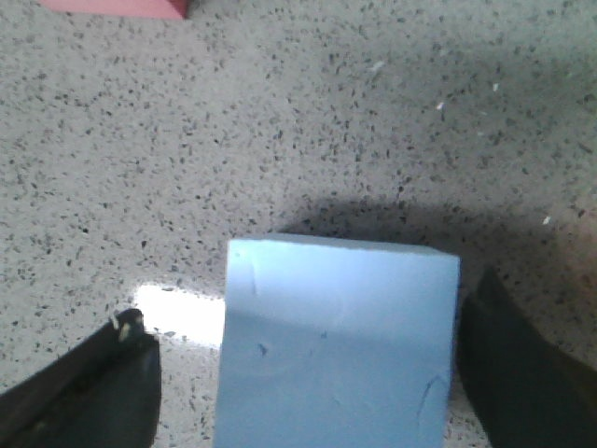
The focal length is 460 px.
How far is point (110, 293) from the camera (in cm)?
19.1
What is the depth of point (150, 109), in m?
0.192
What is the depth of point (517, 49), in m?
0.172
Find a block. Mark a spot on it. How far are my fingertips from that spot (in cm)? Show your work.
Where the fingertips would meet: pixel (307, 339), depth ≈ 11.7 cm
Block: pixel (337, 345), depth ≈ 11.8 cm
Ahead = object depth − fingertip depth = 11.8 − 11.7 = 0.1 cm
Right of the fingertips ≈ 0.8 cm
Down from the fingertips ≈ 0.2 cm
Straight-line distance = √(ahead² + right² + down²) = √(0.1² + 0.8² + 0.2²) = 0.8 cm
